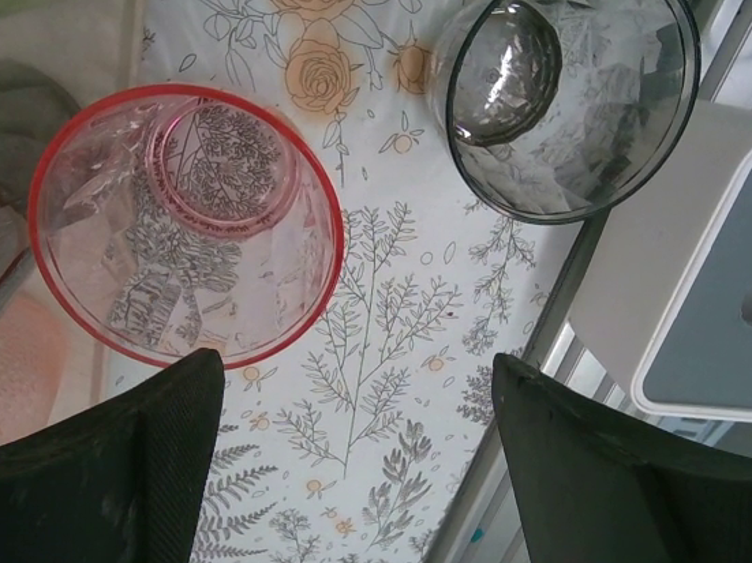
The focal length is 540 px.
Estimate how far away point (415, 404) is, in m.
0.296
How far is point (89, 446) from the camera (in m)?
0.080
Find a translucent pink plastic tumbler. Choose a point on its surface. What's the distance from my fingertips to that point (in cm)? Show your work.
Where the fingertips would meet: at (355, 363), depth ≈ 14.9 cm
Translucent pink plastic tumbler: at (187, 229), depth ≈ 23.5 cm
Forward = object depth − fingertip depth = 23.5 − 14.9 = 8.6 cm
Right of the fingertips ≈ -7.3 cm
Down from the fingertips ≈ -4.8 cm
Distance = √(forward² + right² + down²) = √(8.6² + (-7.3)² + (-4.8)²) = 12.3 cm
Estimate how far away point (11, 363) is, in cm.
20.9
